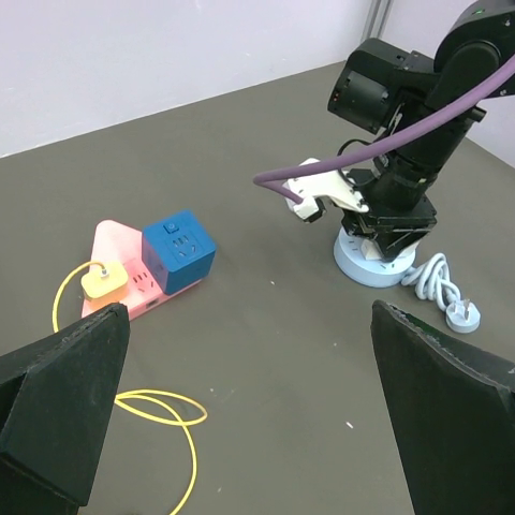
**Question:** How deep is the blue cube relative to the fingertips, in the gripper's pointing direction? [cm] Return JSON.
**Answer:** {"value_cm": 19.9}

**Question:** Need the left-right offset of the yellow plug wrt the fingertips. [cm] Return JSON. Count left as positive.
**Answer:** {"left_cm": 13.9}

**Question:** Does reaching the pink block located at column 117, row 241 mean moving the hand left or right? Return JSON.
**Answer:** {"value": "left"}

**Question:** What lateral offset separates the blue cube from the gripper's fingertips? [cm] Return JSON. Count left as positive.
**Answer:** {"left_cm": 7.0}

